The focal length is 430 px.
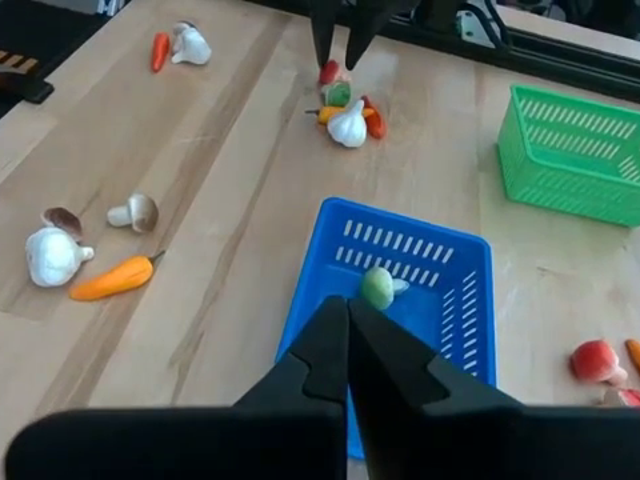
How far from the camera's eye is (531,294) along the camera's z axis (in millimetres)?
341

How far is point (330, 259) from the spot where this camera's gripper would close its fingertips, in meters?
0.20

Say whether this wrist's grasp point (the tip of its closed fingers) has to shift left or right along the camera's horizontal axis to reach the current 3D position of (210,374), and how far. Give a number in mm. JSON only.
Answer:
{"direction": "left", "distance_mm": 73}

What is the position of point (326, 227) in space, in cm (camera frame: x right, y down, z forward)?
(0.4, -0.8, 28.0)

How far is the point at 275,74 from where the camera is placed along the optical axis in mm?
459

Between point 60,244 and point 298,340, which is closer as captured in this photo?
point 298,340

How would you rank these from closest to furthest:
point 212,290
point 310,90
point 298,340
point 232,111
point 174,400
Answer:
point 298,340, point 174,400, point 212,290, point 232,111, point 310,90

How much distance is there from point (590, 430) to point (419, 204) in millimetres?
352

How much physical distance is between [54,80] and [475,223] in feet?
1.33

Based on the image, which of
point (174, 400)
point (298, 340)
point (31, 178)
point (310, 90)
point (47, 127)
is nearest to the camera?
point (298, 340)

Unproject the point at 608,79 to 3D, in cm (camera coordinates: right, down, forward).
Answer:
(35.1, -19.6, 53.9)

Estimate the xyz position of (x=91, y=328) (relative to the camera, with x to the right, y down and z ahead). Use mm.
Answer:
(-142, 55, 264)

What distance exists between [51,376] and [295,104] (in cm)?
31.4

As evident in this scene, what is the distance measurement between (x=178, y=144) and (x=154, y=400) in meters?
0.22

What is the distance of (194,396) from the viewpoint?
251 millimetres

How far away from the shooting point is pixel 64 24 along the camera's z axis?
178.4 cm

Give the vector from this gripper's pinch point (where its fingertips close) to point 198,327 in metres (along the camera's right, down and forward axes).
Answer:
(-0.085, 0.037, 0.167)

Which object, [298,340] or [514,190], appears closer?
[298,340]

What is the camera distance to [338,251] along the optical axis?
1.018 feet

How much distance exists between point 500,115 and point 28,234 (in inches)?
18.29

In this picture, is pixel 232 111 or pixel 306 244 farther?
pixel 232 111

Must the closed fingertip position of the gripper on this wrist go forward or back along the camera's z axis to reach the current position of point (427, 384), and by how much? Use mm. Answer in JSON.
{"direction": "back", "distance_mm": 44}

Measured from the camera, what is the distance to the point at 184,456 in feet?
0.12

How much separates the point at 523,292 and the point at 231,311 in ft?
0.73

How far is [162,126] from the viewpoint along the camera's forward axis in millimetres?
383

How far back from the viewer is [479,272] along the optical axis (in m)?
0.28

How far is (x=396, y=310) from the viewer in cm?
30.7
